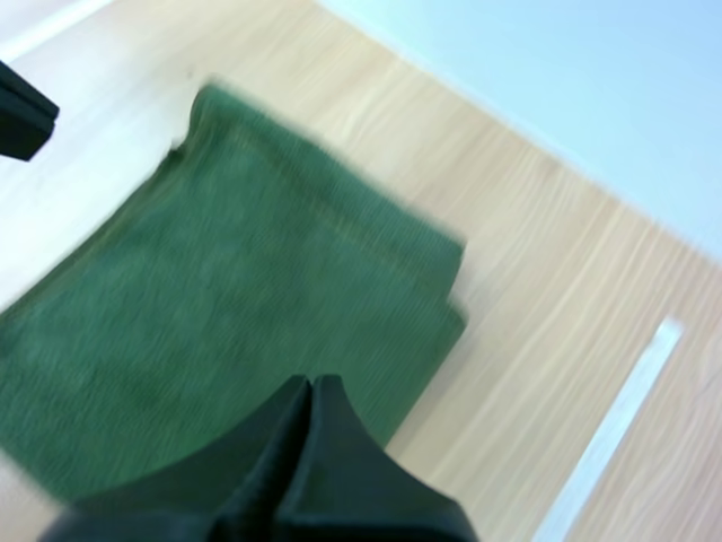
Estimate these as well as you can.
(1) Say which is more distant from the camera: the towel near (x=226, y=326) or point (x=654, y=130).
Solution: It's point (x=654, y=130).
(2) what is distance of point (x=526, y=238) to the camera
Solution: Estimated at 26.3 centimetres.
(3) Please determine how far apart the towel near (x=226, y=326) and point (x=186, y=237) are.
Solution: About 5.5 centimetres, straight-line.
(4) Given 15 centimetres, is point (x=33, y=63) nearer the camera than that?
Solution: no
